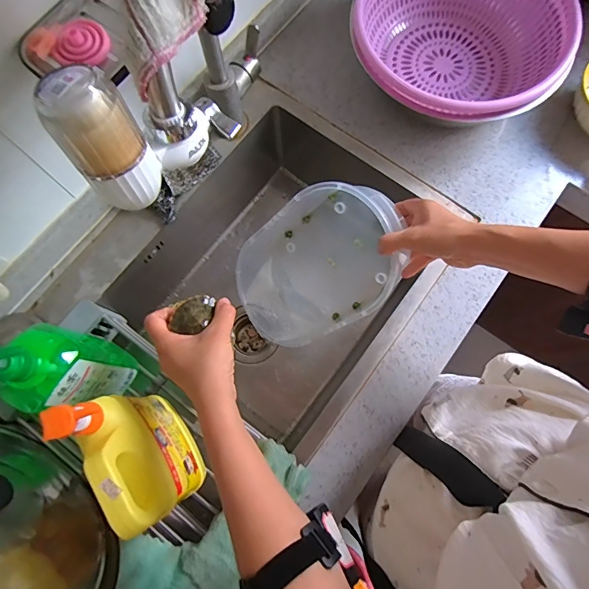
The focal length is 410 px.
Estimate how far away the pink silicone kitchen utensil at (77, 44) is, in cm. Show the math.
Opposite edges: (51, 50), (111, 50)
Physical span ≈ 5.8 cm
Span in the image = 111 − 51 = 60 px
Depth = focal length × physical span ÷ span in the image = 410 × 5.8 ÷ 60 = 39.6 cm
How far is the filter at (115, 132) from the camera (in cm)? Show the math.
Opposite edges: (46, 74), (150, 206)
Physical span ≈ 13.3 cm
Span in the image = √((150 − 46)² + (206 − 74)²) = 168 px
Depth = focal length × physical span ÷ span in the image = 410 × 13.3 ÷ 168 = 32.5 cm
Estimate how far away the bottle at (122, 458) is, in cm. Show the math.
Opposite edges: (49, 407), (144, 531)
Physical span ≈ 18.3 cm
Span in the image = √((144 − 49)² + (531 − 407)²) = 156 px
Depth = focal length × physical span ÷ span in the image = 410 × 18.3 ÷ 156 = 48.1 cm
